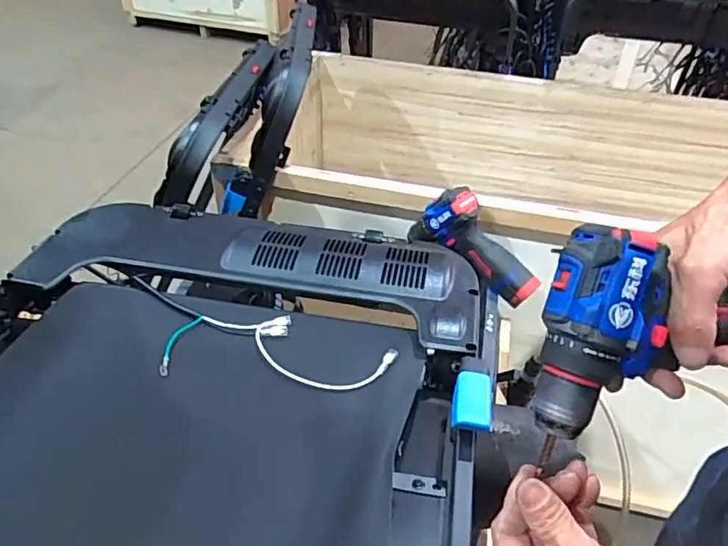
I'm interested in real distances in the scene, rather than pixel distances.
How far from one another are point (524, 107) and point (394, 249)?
0.910m

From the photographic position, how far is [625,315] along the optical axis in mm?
333

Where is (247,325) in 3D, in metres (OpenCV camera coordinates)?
(-0.116, 0.052, 0.556)

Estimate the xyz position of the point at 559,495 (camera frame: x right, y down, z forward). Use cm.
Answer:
(12.8, 14.6, 36.2)

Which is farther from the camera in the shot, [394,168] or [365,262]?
[394,168]

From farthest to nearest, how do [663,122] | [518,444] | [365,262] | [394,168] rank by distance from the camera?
[394,168] > [663,122] > [365,262] > [518,444]

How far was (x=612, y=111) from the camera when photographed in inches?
51.54

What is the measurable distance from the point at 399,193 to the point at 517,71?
656 mm

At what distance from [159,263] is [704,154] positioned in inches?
51.83

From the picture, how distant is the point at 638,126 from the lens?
132.6 cm

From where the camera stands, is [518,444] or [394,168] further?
[394,168]

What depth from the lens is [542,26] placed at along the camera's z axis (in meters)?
1.375

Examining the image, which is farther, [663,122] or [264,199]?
[663,122]

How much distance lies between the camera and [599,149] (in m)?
1.371

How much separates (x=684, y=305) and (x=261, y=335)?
1.202 feet

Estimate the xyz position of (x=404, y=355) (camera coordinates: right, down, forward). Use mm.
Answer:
(39, 78, 529)

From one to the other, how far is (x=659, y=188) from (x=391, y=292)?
3.694 ft

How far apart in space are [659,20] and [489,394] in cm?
115.6

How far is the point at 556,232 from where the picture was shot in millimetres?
866

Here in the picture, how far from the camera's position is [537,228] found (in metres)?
0.867

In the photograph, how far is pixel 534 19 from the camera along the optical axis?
137.0 centimetres

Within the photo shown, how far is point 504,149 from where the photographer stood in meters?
1.436

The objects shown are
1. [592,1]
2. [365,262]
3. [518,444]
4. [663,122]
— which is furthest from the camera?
[663,122]
